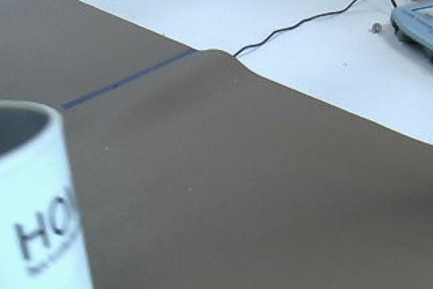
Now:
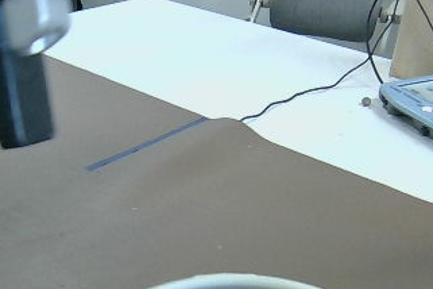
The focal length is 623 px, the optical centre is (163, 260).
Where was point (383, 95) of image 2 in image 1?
[395, 20]
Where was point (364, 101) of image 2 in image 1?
[375, 28]
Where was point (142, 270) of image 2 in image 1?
[107, 214]
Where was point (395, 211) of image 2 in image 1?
[380, 150]
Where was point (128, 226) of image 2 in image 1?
[98, 167]
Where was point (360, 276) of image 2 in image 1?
[332, 220]
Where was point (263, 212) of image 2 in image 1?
[240, 152]
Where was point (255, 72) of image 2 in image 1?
out of view
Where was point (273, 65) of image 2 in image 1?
out of view
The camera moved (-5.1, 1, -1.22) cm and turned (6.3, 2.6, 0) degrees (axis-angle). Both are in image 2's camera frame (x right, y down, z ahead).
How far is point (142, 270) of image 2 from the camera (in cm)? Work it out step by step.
Match in image 1: (107, 214)
Lens distortion: small
With the camera's turn undone = (107, 214) rotated by (-6.3, -2.6, 0) degrees = (78, 283)
Shift in x = 78 - 142 = -64 px
Pixels from centre = 78 - 163 = -85 px
Depth = (focal length * move right - pixels from centre * move ahead) / shift = (623 * (-5.1) - (-85) * (-1.22)) / (-64) = (-3177.3 - 103.7) / (-64) = -3281 / (-64) = 51.3 cm
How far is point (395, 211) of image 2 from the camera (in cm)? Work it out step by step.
Match in image 1: (380, 150)
Lens distortion: small
With the camera's turn undone = (380, 150) rotated by (-6.3, -2.6, 0) degrees = (346, 221)
Shift in x = 346 - 395 = -49 px
Pixels from centre = 346 - 163 = 183 px
Depth = (focal length * move right - pixels from centre * move ahead) / shift = (623 * (-5.1) - 183 * (-1.22)) / (-49) = (-3177.3 - (-223.26)) / (-49) = -2954.04 / (-49) = 60.3 cm
